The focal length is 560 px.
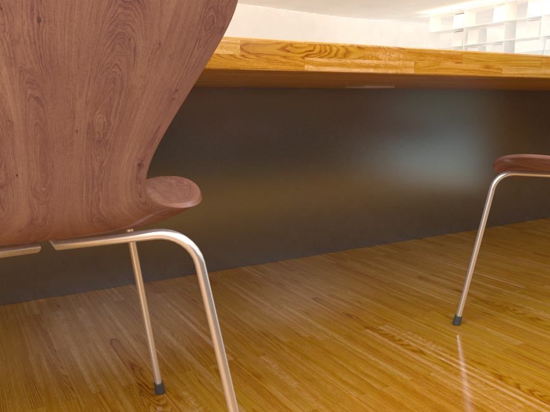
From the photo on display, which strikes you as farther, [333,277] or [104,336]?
[333,277]

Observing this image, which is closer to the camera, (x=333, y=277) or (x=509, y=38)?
(x=333, y=277)

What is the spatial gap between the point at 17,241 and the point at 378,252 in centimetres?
153

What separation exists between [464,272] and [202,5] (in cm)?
138

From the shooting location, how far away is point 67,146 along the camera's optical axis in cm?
53

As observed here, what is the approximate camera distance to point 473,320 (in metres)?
1.33

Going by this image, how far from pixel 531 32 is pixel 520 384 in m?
9.89

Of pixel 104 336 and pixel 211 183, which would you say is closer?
pixel 104 336

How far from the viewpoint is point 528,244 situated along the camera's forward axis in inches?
80.9

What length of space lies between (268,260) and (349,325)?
55cm

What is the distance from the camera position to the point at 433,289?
155 centimetres

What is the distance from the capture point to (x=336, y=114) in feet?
6.10

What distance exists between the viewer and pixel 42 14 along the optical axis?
0.48m

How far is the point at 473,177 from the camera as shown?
224 centimetres

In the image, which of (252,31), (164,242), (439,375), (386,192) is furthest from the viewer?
(252,31)

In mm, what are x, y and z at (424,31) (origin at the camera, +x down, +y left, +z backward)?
(-4060, -3470, -13034)

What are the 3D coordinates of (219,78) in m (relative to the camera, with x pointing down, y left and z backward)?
(-0.26, 0.11, -1.14)

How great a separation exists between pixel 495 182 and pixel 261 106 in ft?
2.45

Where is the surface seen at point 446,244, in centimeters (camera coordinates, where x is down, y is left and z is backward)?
(14, -62, -205)

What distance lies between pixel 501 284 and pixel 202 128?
3.15 ft

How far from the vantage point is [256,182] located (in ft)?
5.72

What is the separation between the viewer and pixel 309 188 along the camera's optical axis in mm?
1850

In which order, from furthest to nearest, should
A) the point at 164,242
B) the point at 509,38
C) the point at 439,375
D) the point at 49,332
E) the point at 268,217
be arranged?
the point at 509,38 > the point at 268,217 > the point at 164,242 > the point at 49,332 > the point at 439,375
